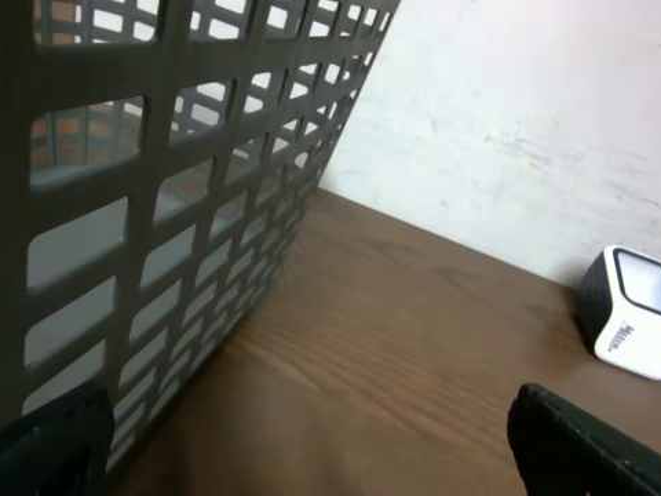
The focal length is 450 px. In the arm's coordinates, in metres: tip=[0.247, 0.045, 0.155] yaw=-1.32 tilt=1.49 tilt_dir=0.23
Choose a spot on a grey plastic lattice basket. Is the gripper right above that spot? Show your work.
Grey plastic lattice basket: at (148, 128)
Going straight down, the gripper lands: below the picture
Gap right in the picture ~ -0.046 m
Gap up in the picture ~ 0.025 m
Picture right, in the arm's axes = (cos(yaw), sin(yaw)) = (cos(-1.32), sin(-1.32)) = (0.248, -0.969)
Picture up, in the arm's axes = (-sin(yaw), cos(yaw)) = (0.969, 0.248)
Move = gap right * picture right + gap up * picture up = -0.046 * (0.248, -0.969) + 0.025 * (0.969, 0.248) = (0.013, 0.051) m
New position = tip + move = (0.247, 0.045) + (0.013, 0.051) = (0.260, 0.096) m
Length of the move = sqrt(0.013**2 + 0.051**2) = 0.053 m
Lined up (within 0.02 m)? 0.053 >= 0.02, so no
